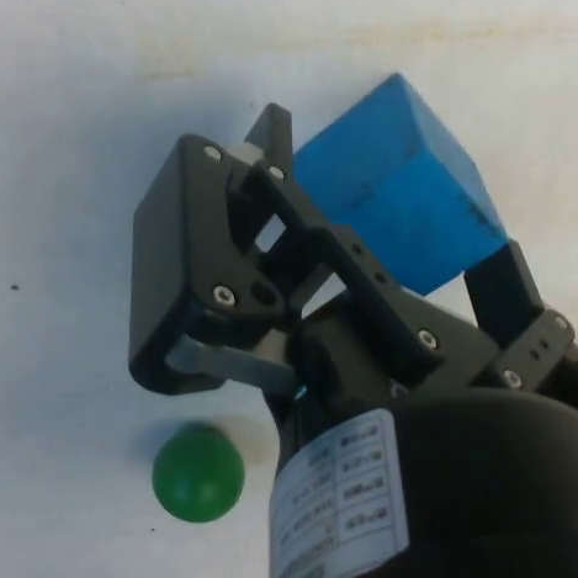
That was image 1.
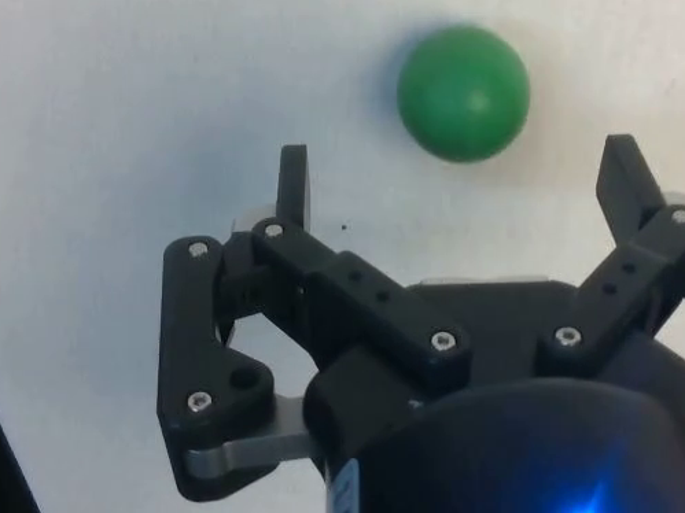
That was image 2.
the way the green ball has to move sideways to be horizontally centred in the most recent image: left.
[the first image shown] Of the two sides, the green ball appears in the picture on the left.
